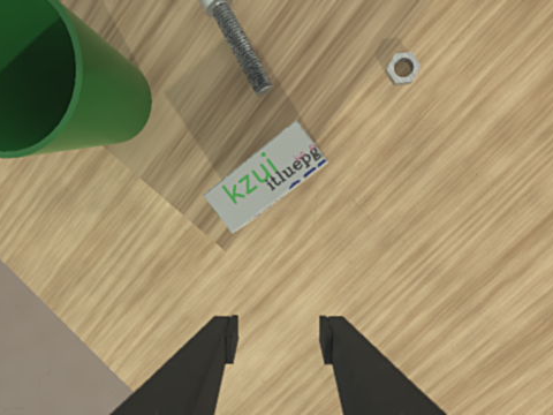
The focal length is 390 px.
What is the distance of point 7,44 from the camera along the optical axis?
0.660 feet

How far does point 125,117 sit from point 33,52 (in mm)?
62

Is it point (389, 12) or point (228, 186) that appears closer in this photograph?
point (228, 186)

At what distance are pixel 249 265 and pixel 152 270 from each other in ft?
0.223

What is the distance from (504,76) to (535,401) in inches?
7.60

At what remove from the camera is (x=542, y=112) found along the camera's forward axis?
0.218m

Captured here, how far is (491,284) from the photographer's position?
0.231 metres

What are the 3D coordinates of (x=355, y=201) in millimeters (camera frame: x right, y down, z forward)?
(48, -4, 238)

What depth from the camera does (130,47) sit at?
0.249m

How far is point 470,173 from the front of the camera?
0.743 feet

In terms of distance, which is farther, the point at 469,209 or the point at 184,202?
the point at 184,202

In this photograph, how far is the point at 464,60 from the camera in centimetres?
22.1

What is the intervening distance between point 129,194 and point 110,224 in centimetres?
2.6

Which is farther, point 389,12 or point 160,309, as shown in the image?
point 160,309

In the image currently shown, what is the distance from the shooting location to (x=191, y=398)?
73 millimetres

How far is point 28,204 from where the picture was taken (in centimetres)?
27.2

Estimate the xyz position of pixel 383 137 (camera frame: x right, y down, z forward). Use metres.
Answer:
(0.064, -0.042, 0.232)

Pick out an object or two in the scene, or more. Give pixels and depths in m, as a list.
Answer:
- nut [407,59]: 0.220 m
- bolt [239,44]: 0.225 m
- cup [30,78]: 0.222 m
- box [265,178]: 0.195 m
